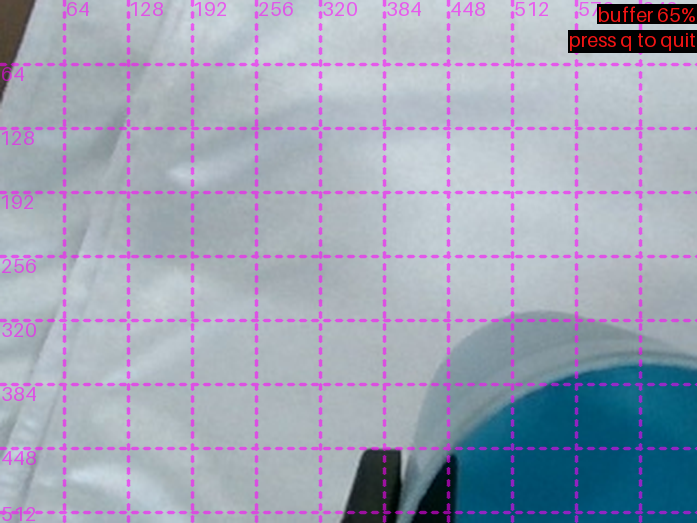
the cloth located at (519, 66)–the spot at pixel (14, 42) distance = 170 millimetres
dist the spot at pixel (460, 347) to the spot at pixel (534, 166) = 72 millimetres
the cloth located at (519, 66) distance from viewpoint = 285 millimetres
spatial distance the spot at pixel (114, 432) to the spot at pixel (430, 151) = 162 millimetres
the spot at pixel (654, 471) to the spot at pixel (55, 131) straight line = 222 millimetres
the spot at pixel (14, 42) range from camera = 292 millimetres
